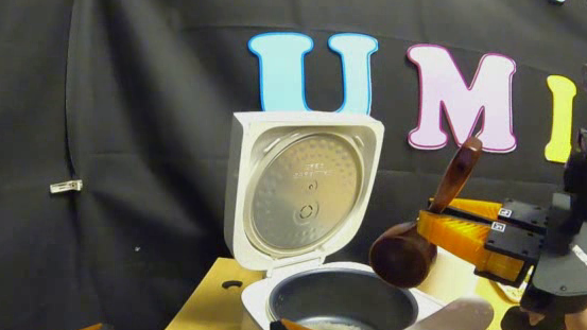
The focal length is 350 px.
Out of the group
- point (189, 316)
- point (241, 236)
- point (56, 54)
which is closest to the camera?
point (241, 236)

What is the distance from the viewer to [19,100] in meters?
0.579

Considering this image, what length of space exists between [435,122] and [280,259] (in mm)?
610

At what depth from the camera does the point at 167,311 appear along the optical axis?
923 mm

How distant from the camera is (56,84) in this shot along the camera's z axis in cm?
70.1

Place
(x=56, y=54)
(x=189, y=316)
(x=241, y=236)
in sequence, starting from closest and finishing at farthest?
1. (x=241, y=236)
2. (x=189, y=316)
3. (x=56, y=54)

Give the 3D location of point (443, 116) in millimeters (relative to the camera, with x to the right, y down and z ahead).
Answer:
(416, -145, 854)

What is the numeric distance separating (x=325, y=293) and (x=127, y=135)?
26.76 inches

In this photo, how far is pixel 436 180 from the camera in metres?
0.873

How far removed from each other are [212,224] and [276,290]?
48.6cm

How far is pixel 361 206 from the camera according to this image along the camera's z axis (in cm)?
54.9

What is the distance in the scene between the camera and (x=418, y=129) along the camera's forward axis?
2.819ft

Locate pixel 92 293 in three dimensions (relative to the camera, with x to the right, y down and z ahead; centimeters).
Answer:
(-59.0, 46.2, 84.1)

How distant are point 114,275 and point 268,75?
2.595 ft

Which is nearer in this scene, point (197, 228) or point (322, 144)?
point (322, 144)

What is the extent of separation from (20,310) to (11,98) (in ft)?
1.974

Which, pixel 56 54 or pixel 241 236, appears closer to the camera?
pixel 241 236

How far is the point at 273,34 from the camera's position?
2.711 feet

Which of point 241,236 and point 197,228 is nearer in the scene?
point 241,236

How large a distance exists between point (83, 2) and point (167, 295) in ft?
3.441

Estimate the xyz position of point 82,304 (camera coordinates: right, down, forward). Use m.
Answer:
(-0.599, 0.486, 0.789)

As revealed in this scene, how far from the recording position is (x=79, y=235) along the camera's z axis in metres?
0.797

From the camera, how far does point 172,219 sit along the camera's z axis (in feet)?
2.891
